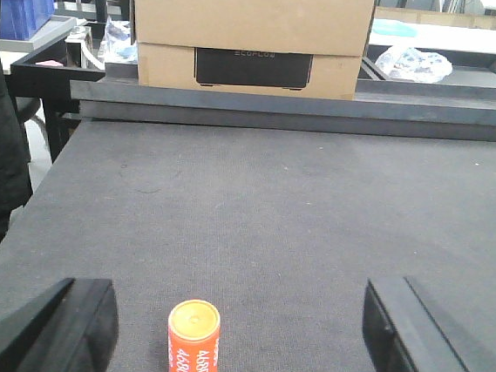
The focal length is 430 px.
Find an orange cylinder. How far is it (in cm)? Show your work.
Location: (193, 324)
Endpoints: (168, 348), (218, 348)
Size in pixels = 218 - 168 = 50 px
Real size: about 4.3 cm
Distance = focal length * real size / size in pixels = 430 * 4.3 / 50 = 37.0 cm
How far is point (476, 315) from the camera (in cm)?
50.9
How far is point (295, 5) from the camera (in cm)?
81.0
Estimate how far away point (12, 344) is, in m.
0.079
